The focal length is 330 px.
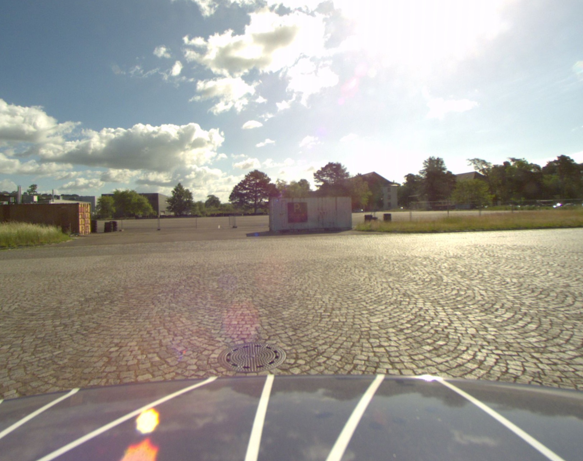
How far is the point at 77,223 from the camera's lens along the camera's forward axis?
24119mm

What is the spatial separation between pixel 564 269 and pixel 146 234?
970 inches

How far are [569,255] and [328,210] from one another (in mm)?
14963

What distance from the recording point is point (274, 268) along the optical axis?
31.0 ft

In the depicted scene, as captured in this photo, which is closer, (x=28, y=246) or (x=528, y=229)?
(x=28, y=246)

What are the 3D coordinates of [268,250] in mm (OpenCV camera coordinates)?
(-1045, 814, 13761)

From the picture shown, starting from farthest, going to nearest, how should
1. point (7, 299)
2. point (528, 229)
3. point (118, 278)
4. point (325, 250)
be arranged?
point (528, 229), point (325, 250), point (118, 278), point (7, 299)

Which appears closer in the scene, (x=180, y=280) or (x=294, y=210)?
(x=180, y=280)

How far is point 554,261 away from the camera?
10.5 metres

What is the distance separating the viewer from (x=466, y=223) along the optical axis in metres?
25.9

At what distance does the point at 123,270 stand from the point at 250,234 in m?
13.8

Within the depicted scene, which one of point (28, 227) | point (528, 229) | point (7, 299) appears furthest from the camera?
point (528, 229)

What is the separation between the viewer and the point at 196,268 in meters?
9.66

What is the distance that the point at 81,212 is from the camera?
80.9 ft

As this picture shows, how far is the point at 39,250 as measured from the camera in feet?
54.2

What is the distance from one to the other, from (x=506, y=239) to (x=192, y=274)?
1599 cm

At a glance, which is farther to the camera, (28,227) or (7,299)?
(28,227)

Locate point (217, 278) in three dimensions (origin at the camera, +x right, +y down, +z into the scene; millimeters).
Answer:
(-1915, 1204, 8237)

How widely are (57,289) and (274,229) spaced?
55.3 ft

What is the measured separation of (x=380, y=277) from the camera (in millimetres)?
8089

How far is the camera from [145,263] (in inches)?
423

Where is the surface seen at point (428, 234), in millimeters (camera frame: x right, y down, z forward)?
(8769, 179, 21709)

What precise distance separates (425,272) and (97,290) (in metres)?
7.91
